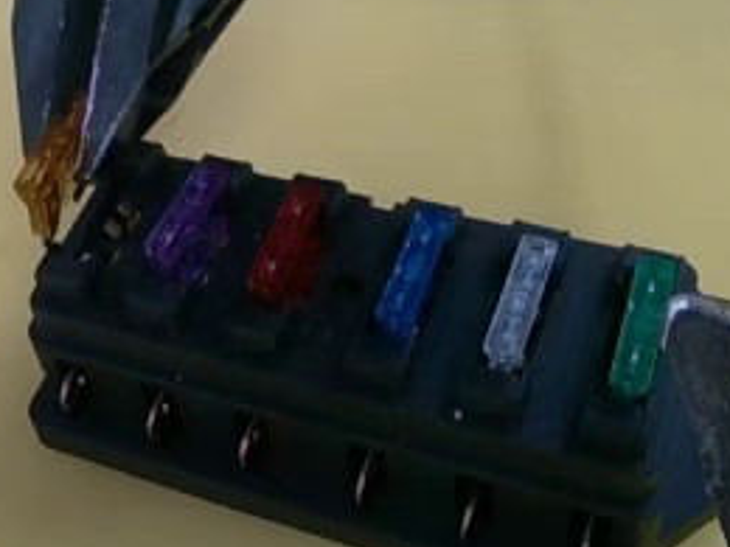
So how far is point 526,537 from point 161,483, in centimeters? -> Straight line: 5.8 centimeters.
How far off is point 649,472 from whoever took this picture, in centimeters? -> 14.8 centimeters or so.
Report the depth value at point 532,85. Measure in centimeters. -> Its depth is about 22.6 centimeters.
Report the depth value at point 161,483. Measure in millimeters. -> It's about 179 millimeters away.
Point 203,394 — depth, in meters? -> 0.164 meters.
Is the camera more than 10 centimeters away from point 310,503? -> Yes
